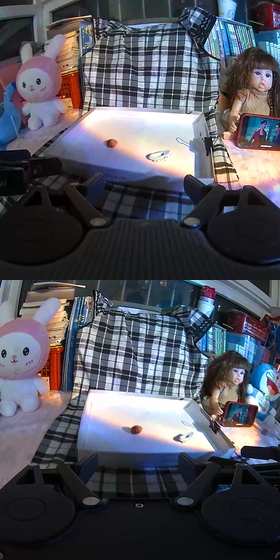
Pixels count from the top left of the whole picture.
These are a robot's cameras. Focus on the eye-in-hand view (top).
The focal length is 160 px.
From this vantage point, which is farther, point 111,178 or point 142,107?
point 142,107

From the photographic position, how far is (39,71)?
36.0cm

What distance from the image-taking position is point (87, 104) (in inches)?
18.07

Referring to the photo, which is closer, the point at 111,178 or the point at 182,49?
the point at 111,178

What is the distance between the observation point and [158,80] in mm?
405

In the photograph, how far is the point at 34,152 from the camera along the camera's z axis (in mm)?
334

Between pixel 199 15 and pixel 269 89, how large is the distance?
0.821 feet

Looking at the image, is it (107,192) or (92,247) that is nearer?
(92,247)

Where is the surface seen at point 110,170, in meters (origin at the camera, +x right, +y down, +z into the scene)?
(-0.044, 0.046, 0.235)

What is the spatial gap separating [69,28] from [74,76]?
19.0 centimetres

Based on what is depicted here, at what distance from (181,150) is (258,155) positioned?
0.18m

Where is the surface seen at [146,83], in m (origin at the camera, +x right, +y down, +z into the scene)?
(0.017, -0.151, 0.413)

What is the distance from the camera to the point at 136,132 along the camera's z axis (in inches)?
14.57

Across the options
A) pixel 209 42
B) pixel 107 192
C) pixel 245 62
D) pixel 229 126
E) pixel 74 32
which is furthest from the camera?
pixel 74 32

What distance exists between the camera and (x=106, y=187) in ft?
0.79

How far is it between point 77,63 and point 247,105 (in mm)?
524

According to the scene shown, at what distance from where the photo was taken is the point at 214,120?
36.1 cm

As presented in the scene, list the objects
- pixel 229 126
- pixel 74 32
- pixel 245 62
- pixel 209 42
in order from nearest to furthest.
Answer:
pixel 245 62 → pixel 229 126 → pixel 209 42 → pixel 74 32

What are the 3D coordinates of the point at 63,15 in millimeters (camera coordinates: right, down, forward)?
(-425, -668, 597)

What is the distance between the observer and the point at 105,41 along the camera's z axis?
15.73 inches

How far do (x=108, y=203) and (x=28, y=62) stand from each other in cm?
45.9

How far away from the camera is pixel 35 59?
0.36 meters

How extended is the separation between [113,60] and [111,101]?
0.397ft
